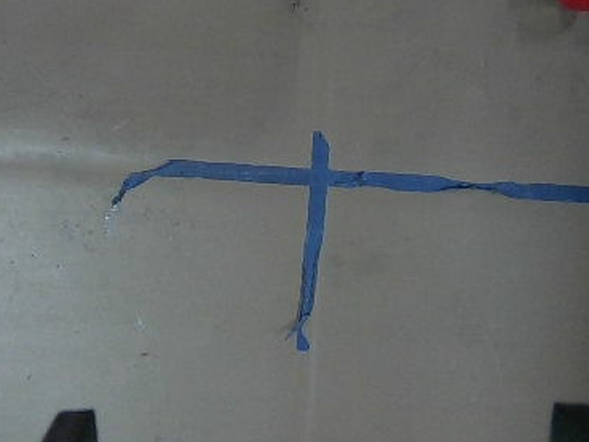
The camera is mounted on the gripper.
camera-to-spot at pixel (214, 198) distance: 430 millimeters
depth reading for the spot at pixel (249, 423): 448 millimeters
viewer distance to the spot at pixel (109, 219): 428 millimeters
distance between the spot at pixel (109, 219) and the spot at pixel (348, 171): 142 millimeters
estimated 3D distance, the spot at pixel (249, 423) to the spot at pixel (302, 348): 54 millimeters
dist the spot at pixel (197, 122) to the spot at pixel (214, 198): 46 millimeters
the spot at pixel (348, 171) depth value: 434 millimeters
